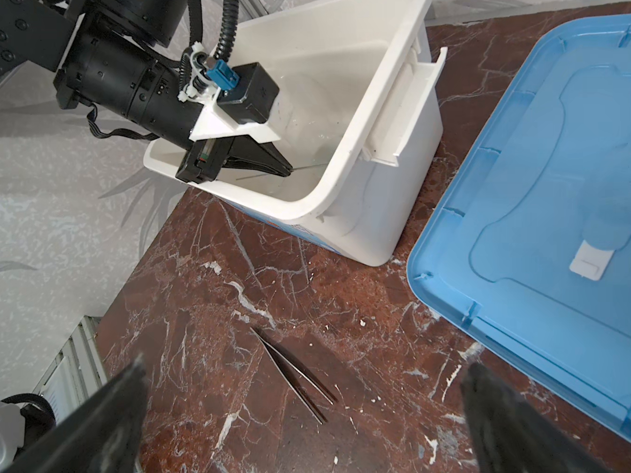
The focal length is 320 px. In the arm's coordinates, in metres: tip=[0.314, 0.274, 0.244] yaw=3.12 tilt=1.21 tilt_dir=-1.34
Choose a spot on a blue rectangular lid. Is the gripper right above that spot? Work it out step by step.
Blue rectangular lid: at (589, 248)
Spot straight below the gripper: (460, 427)
Offset right in the image ≈ 0.132 m
Offset up in the image ≈ 0.106 m
Image right, in the arm's axes = (cos(yaw), sin(yaw)) = (cos(3.12), sin(3.12)) = (-1.000, 0.022)
Image up, in the arm's axes = (-sin(yaw), cos(yaw)) = (-0.022, -1.000)
Move = offset right × image right + offset up × image up = 0.132 × (-1.000, 0.022) + 0.106 × (-0.022, -1.000) = (-0.134, -0.103) m
New position = tip + move = (0.314, 0.274) + (-0.134, -0.103) = (0.180, 0.171) m
Distance to move = √((-0.134)² + (-0.103)²) = 0.169 m
Lined up (within 0.02 m)? 0.169 ≥ 0.02, so no
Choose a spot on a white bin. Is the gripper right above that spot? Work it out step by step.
White bin: at (347, 45)
Spot straight below the gripper: (460, 427)
Offset right in the image ≈ 0.003 m
Offset up in the image ≈ 0.343 m
Image right, in the arm's axes = (cos(yaw), sin(yaw)) = (cos(3.12), sin(3.12)) = (-1.000, 0.022)
Image up, in the arm's axes = (-sin(yaw), cos(yaw)) = (-0.022, -1.000)
Move = offset right × image right + offset up × image up = 0.003 × (-1.000, 0.022) + 0.343 × (-0.022, -1.000) = (-0.011, -0.343) m
New position = tip + move = (0.314, 0.274) + (-0.011, -0.343) = (0.303, -0.069) m
Distance to move = √((-0.011)² + (-0.343)²) = 0.343 m
Lined up (within 0.02 m)? 0.343 ≥ 0.02, so no
